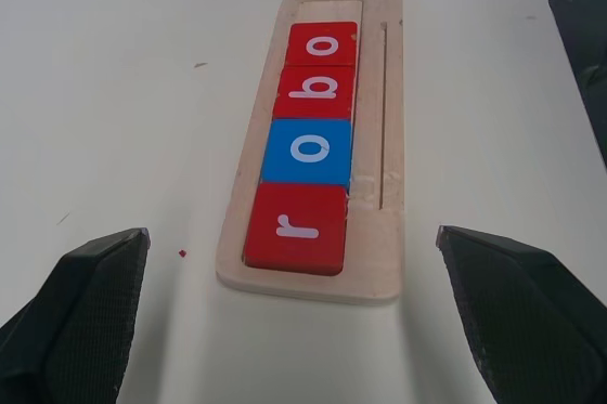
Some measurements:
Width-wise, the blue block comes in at 28 mm.
